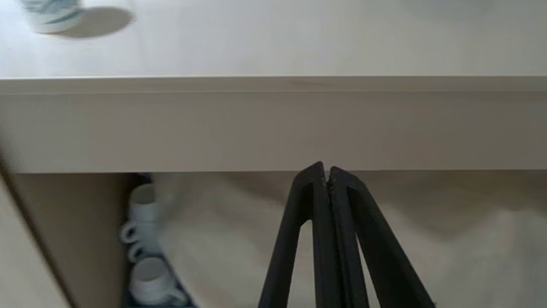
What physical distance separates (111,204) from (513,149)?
21.80 inches

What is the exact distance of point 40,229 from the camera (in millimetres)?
539

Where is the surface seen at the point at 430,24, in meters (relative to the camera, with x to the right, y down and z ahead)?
(0.150, -0.122, 0.476)

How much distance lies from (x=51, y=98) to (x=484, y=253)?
22.32 inches

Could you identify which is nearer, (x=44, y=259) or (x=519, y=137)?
(x=519, y=137)

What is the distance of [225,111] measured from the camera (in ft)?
1.405

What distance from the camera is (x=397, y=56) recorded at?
1.402 feet

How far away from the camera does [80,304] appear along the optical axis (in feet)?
2.045

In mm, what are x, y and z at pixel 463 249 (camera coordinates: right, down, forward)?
(265, 133, 666)

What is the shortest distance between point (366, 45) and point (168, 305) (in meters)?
0.523

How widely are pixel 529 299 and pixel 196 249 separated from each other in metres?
0.488

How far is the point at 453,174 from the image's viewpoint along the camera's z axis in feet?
2.369

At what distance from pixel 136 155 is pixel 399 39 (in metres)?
0.263

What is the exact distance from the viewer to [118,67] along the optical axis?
1.390 feet

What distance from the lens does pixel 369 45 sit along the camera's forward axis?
446mm

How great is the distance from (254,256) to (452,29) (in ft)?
1.329

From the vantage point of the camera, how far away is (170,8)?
1.707ft

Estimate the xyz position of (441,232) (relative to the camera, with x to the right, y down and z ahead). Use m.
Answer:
(0.231, 0.108, 0.663)

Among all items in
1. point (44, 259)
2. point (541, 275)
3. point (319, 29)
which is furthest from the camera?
point (541, 275)

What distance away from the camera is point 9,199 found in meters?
0.486

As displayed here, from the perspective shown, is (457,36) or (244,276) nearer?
(457,36)

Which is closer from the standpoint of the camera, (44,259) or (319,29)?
(319,29)

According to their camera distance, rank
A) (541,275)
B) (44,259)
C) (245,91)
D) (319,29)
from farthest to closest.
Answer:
(541,275) → (44,259) → (319,29) → (245,91)
